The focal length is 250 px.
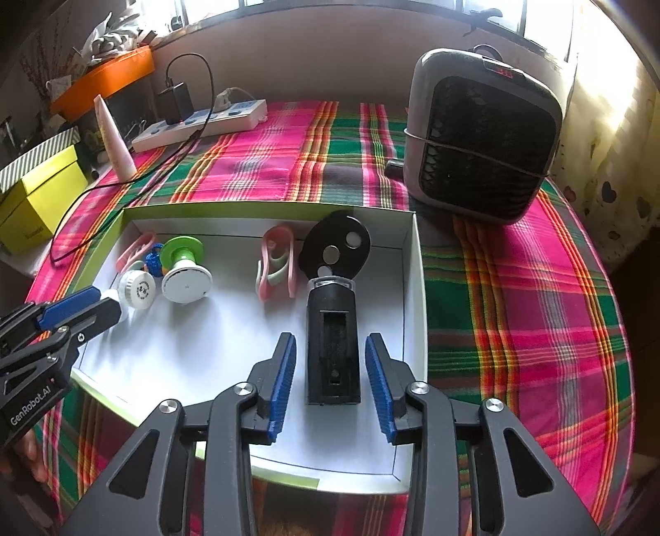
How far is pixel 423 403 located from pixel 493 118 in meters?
0.167

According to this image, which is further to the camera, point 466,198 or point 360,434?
point 466,198

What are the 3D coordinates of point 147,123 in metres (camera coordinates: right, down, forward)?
(-0.425, -0.359, 0.401)

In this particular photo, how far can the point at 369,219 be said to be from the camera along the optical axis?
153 millimetres

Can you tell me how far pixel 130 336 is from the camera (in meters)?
0.140

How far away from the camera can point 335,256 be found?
0.461 feet

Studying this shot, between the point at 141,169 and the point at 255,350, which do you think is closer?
the point at 255,350

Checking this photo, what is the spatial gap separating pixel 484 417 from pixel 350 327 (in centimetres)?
7.5

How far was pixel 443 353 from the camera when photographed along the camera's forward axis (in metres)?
0.132

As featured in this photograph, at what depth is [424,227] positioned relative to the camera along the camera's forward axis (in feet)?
0.609

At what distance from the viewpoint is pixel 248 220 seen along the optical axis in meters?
0.167

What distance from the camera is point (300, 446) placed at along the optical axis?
0.351ft

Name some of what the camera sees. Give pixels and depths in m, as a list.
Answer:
- black disc (336, 248): 0.141 m
- grey heater (483, 136): 0.126 m

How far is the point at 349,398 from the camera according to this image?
105mm

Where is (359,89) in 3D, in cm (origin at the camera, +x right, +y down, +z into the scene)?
(6.1, -35.8, 38.8)

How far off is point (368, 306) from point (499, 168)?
0.135m

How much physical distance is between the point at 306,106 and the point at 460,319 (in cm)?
38.7
